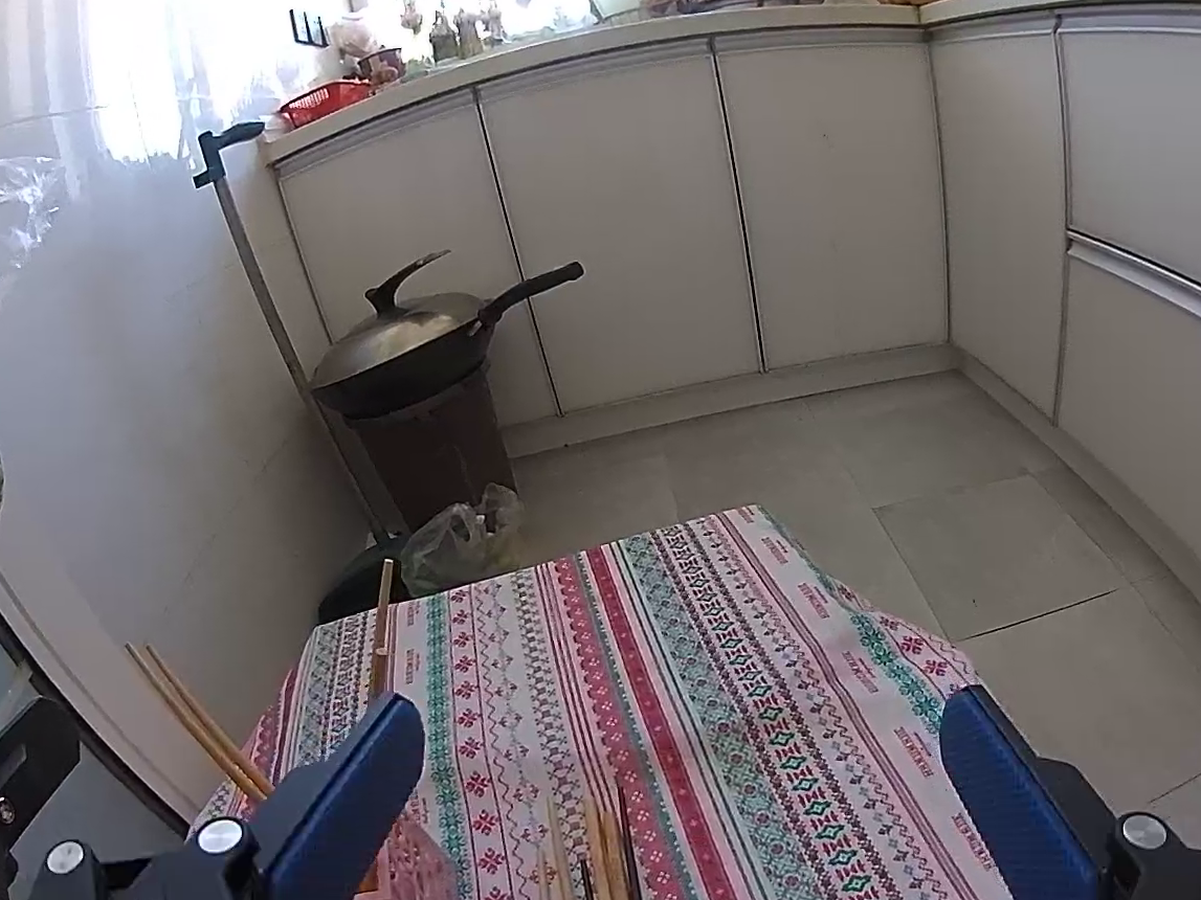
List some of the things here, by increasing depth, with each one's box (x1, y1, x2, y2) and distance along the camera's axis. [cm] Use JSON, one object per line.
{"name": "black wok with lid", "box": [311, 249, 583, 419], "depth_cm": 81.4}
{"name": "clear plastic bag", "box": [401, 483, 524, 598], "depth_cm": 81.8}
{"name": "red plastic basket", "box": [280, 80, 373, 128], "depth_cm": 89.1}
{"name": "clear plastic bag", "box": [327, 8, 404, 61], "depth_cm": 112.0}

